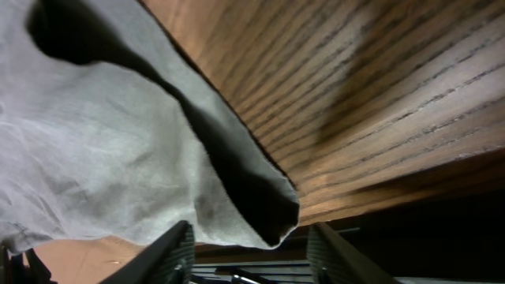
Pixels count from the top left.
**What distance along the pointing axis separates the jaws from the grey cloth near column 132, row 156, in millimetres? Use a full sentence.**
The grey cloth near column 132, row 156 lies ahead of the gripper tips, along the gripper axis, by 30 millimeters.

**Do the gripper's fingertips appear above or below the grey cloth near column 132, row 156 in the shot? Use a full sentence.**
The gripper's fingertips appear below the grey cloth near column 132, row 156 in the shot.

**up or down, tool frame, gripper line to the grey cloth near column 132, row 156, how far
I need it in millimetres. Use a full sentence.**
To line the gripper up with the grey cloth near column 132, row 156 in its own frame, it must move 16 millimeters up.

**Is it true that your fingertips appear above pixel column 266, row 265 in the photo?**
Yes.

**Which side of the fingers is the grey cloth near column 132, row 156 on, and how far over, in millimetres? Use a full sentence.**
Taken left-right from the claw, the grey cloth near column 132, row 156 is located 54 millimeters to the left.

